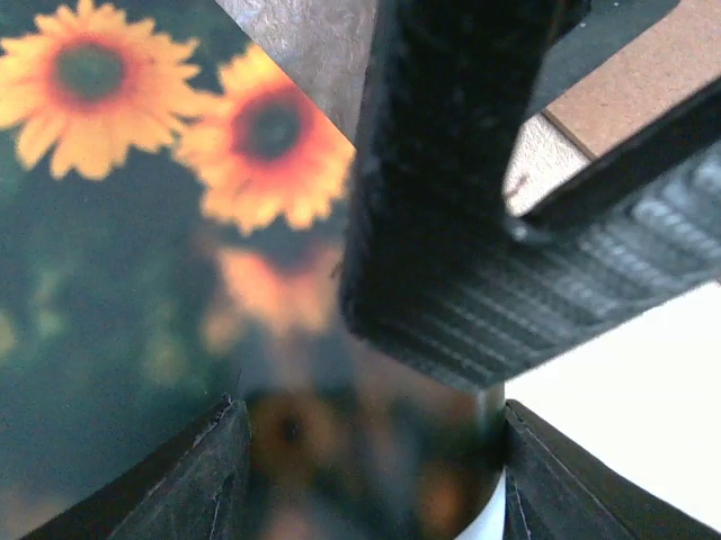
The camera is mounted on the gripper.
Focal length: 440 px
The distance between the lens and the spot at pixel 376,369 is 10 cm.
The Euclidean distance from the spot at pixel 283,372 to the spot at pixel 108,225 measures 5 cm.
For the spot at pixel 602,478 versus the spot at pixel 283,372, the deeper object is the spot at pixel 283,372.
